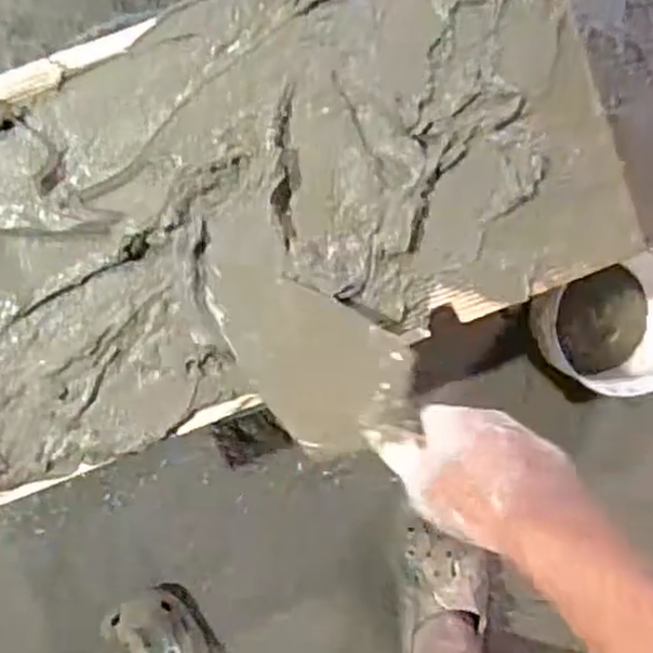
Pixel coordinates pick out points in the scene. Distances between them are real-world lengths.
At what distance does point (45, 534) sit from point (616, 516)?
0.701 m

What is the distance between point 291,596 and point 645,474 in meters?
0.461

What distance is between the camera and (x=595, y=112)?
2.009ft

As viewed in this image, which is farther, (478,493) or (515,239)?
(515,239)

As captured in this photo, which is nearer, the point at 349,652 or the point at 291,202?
the point at 291,202

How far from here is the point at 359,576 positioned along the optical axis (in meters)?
1.012

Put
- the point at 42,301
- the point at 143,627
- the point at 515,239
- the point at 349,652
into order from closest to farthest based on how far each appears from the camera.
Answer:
the point at 42,301, the point at 515,239, the point at 143,627, the point at 349,652

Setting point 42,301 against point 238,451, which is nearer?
point 42,301

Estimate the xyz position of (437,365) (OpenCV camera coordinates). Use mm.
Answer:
(133, 49, 961)

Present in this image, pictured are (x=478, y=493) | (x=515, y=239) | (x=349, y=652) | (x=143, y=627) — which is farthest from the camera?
(x=349, y=652)

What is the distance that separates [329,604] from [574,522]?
2.215 feet

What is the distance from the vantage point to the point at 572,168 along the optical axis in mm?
613

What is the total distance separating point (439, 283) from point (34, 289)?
0.993ft

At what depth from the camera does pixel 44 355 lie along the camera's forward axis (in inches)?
21.85

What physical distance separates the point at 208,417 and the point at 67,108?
0.247 metres

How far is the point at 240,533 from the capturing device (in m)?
0.966

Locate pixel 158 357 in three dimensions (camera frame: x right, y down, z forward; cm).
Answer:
(-12.6, 2.3, 56.7)

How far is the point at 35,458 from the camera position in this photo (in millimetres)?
558

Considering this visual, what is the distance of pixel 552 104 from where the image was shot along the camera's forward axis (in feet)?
1.991

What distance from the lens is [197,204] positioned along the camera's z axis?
0.560m

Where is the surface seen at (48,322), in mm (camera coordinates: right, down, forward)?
(-206, -3, 554)

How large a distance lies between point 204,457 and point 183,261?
0.442m

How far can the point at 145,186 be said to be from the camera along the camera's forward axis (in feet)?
1.819
